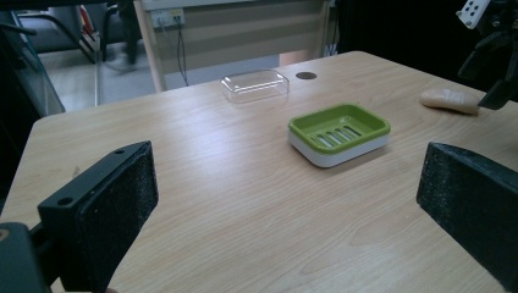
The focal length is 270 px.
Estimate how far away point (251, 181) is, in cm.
33.9
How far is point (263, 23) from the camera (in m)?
1.626
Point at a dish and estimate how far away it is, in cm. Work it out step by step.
Location: (340, 131)
Opposite edges: (295, 147), (385, 120)
Size in the image = √((385 − 295)² + (147 − 120)²) = 94 px
True size ≈ 13.4 cm
Distance from the camera = focal length × true size / size in the image = 270 × 13.4 / 94 = 38.5 cm
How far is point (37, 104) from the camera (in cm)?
133.5
